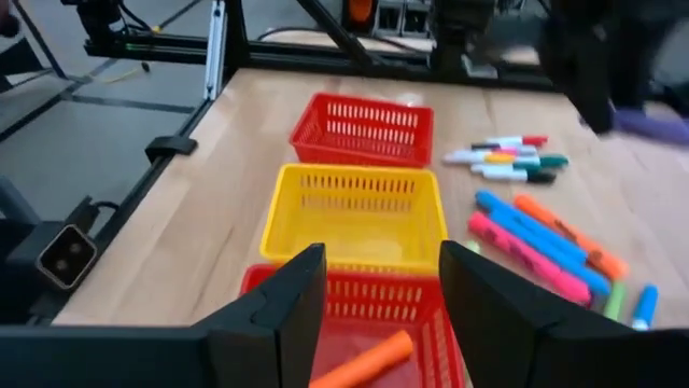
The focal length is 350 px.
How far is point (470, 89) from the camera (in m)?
0.57
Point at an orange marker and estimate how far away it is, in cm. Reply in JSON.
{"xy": [604, 262], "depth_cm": 32.9}
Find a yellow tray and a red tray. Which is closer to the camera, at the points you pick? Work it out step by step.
Yellow tray: at (364, 209), depth ≈ 37.3 cm
Red tray: at (379, 303), depth ≈ 27.9 cm
Depths: 27.9 < 37.3
Closer to the camera: red tray
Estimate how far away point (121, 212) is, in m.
0.37
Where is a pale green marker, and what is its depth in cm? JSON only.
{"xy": [618, 298], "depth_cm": 30.2}
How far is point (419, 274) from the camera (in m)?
0.27
